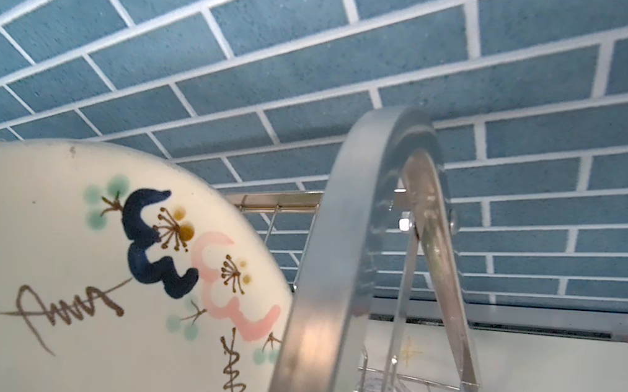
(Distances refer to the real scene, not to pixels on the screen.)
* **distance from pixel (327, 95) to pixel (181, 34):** 11.1 cm
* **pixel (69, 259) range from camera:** 14.1 cm
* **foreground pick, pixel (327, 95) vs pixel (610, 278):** Pixel (327, 95)
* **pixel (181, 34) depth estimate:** 30.8 cm
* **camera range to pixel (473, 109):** 30.8 cm
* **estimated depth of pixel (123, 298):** 15.6 cm
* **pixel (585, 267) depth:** 41.4 cm
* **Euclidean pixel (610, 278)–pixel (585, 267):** 2.8 cm
